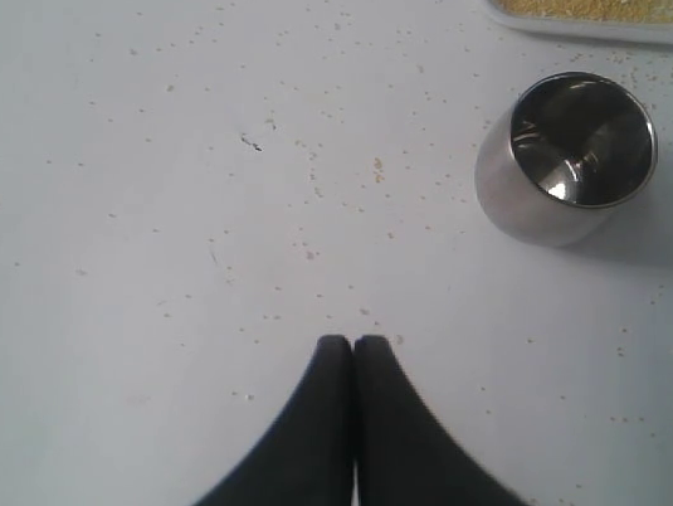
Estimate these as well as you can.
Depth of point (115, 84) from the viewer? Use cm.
35.5 cm
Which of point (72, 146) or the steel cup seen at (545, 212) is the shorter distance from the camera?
The steel cup seen at (545, 212)
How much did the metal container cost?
The photo doesn't show its price, so I can't tell.
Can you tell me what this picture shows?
It shows a shiny metal cup on a pale surface sprinkled with small brownish crumbs or grains, with dark gripper fingers at the bottom and part of a white tray of yellowish grains at the top right.
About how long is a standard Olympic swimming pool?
It is 50 metres long.
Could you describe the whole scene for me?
A pale, mostly bare surface is scattered with tiny brownish bits, and a shiny, open metal cup sits toward the upper right. Just above it, the edge of a white tray holding yellowish grains is partly in view. Two dark gripper fingers reach in from the bottom, close together.
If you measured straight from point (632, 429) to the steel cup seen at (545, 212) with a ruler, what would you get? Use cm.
12.2 cm
